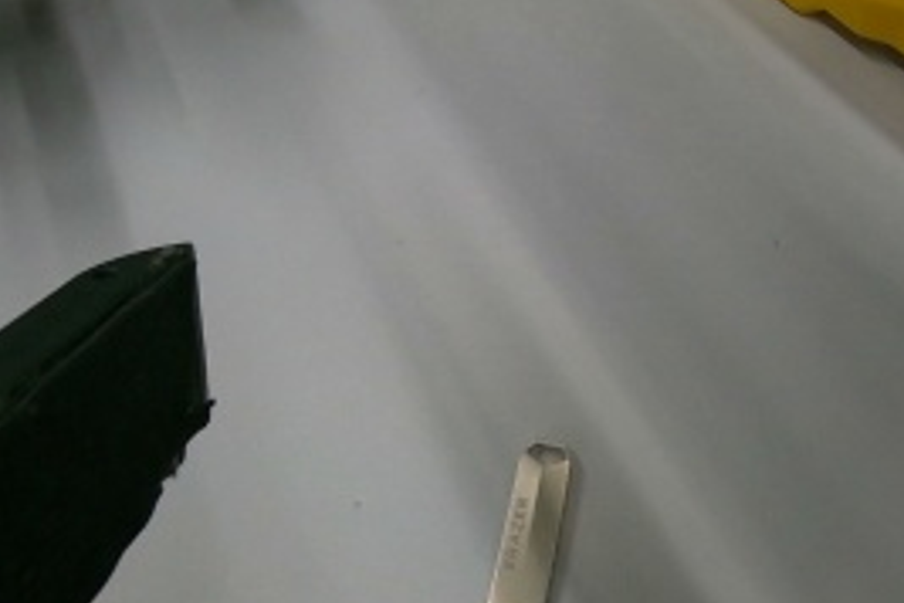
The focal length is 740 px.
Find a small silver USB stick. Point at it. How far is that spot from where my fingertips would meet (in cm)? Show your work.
Where the fingertips would meet: at (544, 256), depth: about 11.2 cm
Small silver USB stick: at (529, 530), depth: about 16.7 cm
Forward = object depth - fingertip depth = 16.7 - 11.2 = 5.5 cm
Right of the fingertips: about 0.1 cm
Down from the fingertips: about 6.6 cm
Total distance = sqrt(forward^2 + right^2 + down^2) = sqrt(5.5^2 + 0.1^2 + 6.6^2) = 8.6 cm
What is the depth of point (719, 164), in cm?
21.5
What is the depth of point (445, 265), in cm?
21.0
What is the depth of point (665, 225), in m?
0.21
